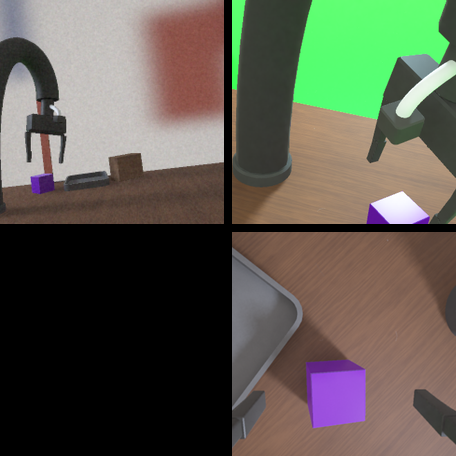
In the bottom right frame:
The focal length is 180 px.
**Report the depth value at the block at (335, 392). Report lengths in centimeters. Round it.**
It's roughly 17 centimeters from the lens.

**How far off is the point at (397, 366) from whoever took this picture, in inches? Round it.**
Looks like 10 inches.

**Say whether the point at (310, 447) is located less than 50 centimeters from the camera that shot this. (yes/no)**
yes

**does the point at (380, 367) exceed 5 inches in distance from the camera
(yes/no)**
yes

